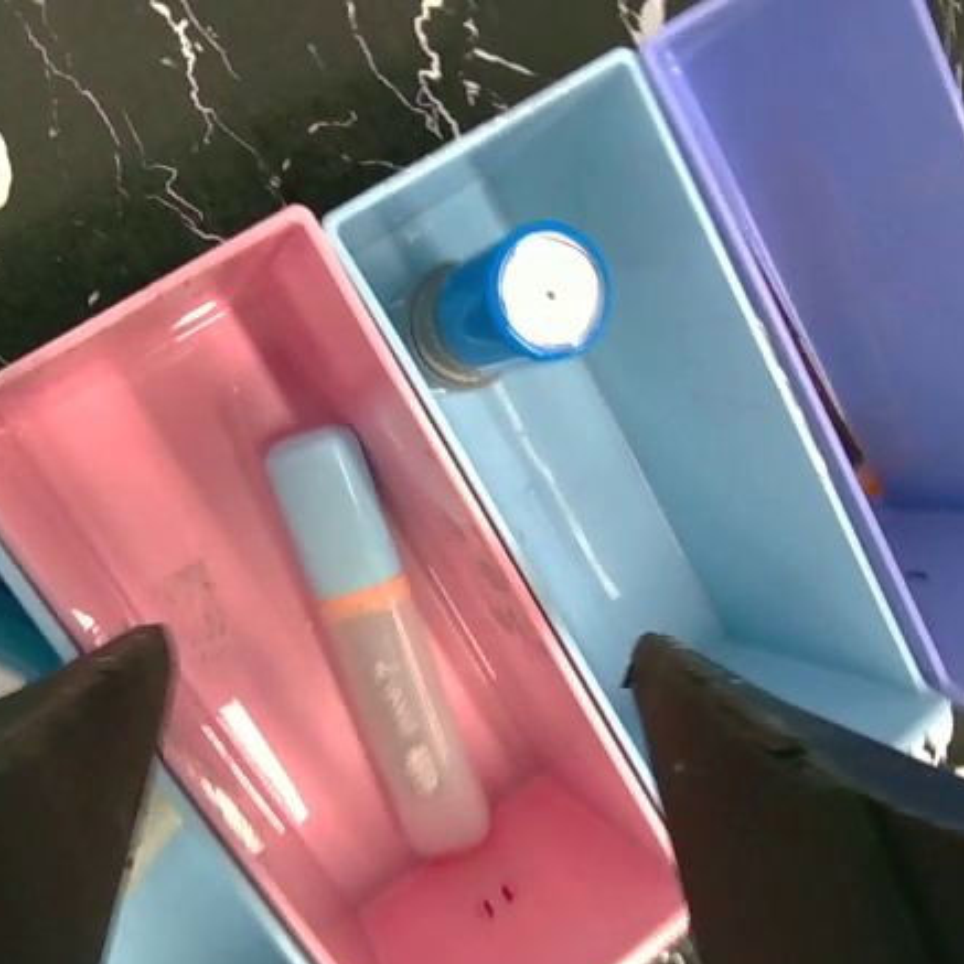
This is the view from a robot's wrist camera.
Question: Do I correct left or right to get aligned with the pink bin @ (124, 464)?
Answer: Going by the photo, left.

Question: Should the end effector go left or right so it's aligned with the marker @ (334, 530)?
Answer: I'm going with left.

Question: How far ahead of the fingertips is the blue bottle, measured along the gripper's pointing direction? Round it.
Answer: Approximately 0.06 meters.

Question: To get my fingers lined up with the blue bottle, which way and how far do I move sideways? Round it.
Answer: Approximately 0.02 meters right.

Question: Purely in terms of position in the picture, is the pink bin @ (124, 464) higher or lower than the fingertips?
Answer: In the picture, the pink bin @ (124, 464) appears higher than the fingertips.

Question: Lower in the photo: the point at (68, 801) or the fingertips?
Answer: The point at (68, 801) is lower in the photo.

